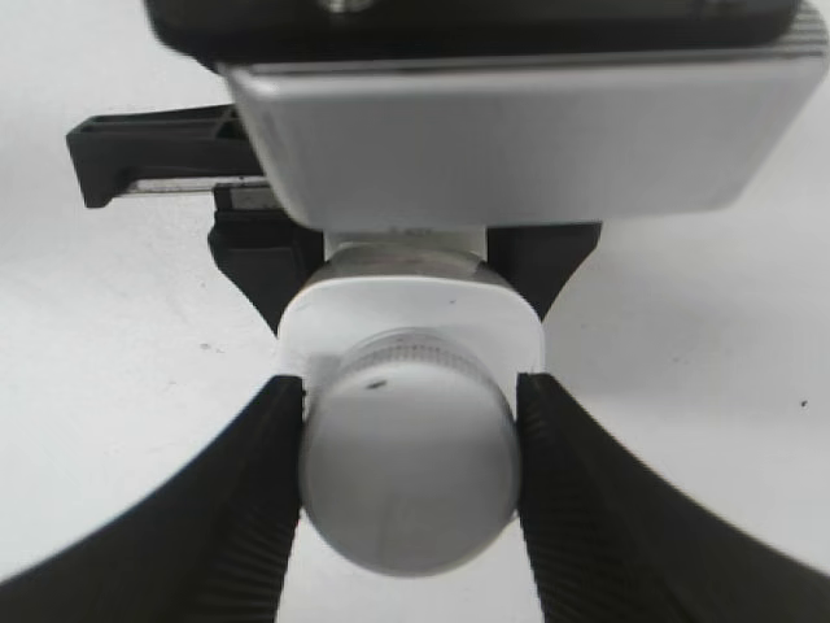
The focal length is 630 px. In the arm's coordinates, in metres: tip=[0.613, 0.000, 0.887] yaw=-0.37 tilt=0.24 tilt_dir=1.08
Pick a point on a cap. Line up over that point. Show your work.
Cap: pixel (405, 448)
Going straight down, the gripper lands at: (412, 421)
Offset right in the image ≈ -0.002 m
Offset up in the image ≈ 0.002 m
Image right, in the arm's axes = (cos(yaw), sin(yaw)) = (cos(-0.37), sin(-0.37)) = (0.932, -0.362)
Image up, in the arm's axes = (-sin(yaw), cos(yaw)) = (0.362, 0.932)
Move = offset right × image right + offset up × image up = -0.002 × (0.932, -0.362) + 0.002 × (0.362, 0.932) = (-0.001, 0.003) m
Target = tip + move = (0.613, 0.000) + (-0.001, 0.003) = (0.612, 0.003) m
Distance to move = √((-0.001)² + 0.003²) = 0.003 m
Already lined up (within 0.02 m)? 0.003 < 0.02, so yes
